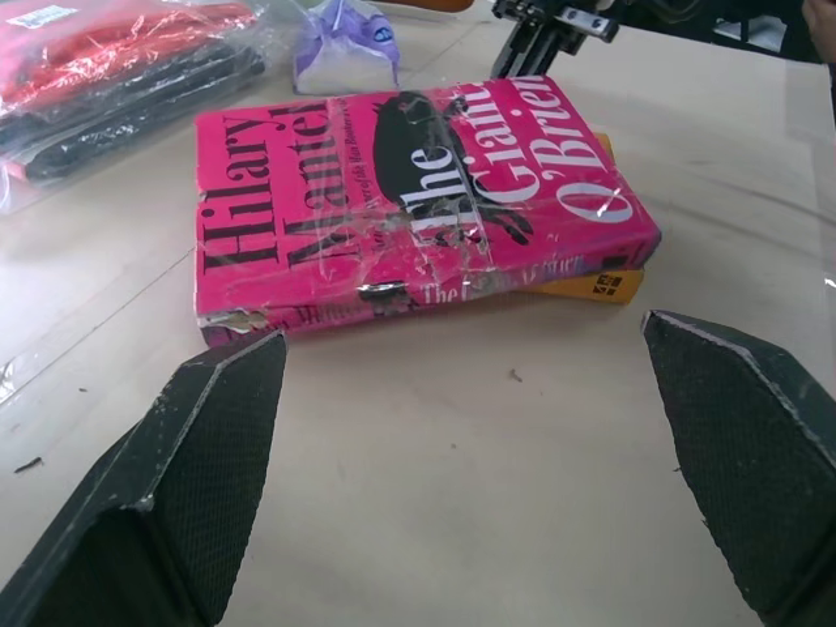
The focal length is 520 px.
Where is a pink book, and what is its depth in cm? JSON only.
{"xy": [370, 205], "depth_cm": 22.0}
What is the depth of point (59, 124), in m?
0.273
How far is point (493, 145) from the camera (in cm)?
24.8
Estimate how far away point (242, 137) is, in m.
0.253
